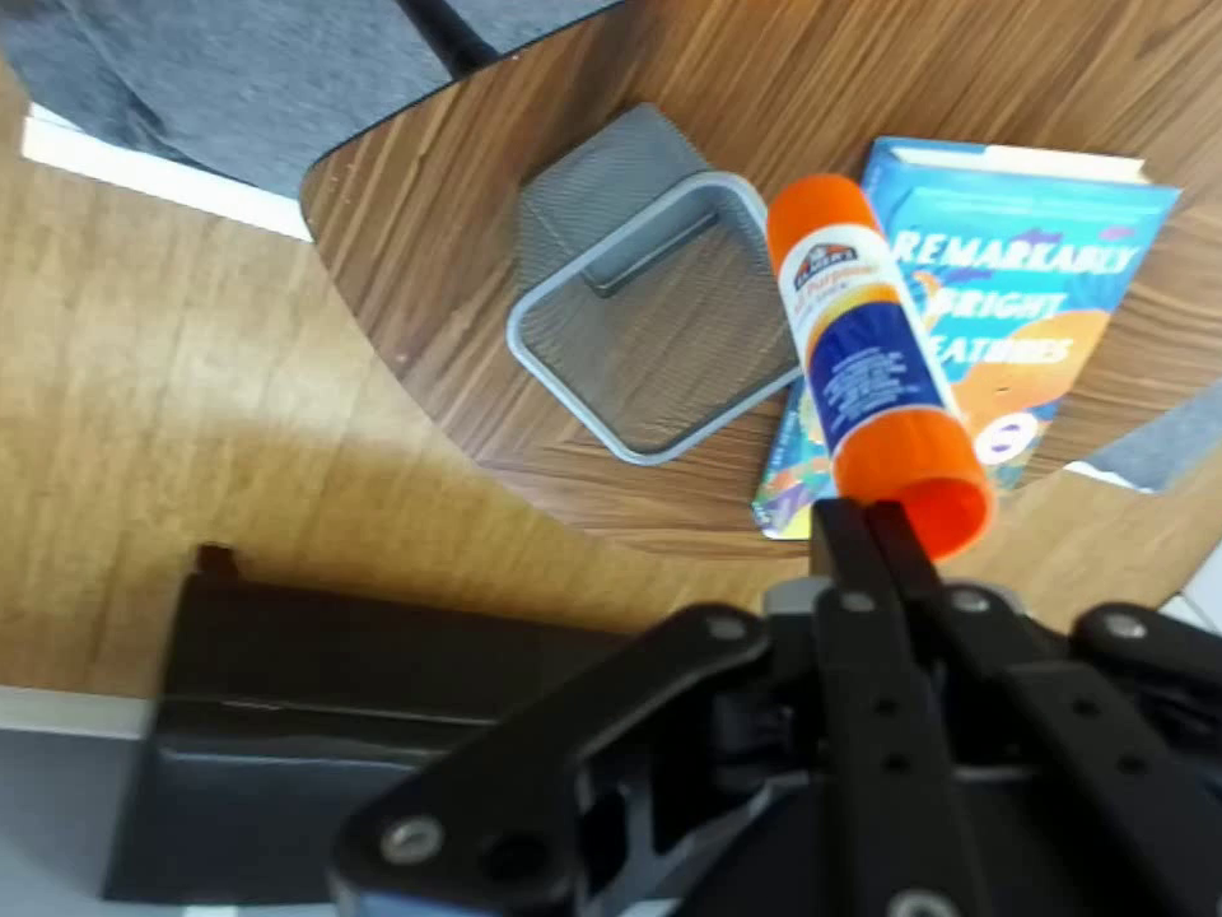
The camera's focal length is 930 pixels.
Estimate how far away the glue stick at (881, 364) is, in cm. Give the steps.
Real size ≈ 2.4 cm
Endpoints: (810, 396), (922, 347)
Size in pixels = √((922 − 810)² + (396 − 347)²) = 122 px
Depth = focal length × real size ÷ size in pixels = 930 × 2.4 ÷ 122 = 18.3 cm
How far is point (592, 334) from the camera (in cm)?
46.2
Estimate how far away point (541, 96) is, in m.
0.380
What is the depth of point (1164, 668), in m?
0.112
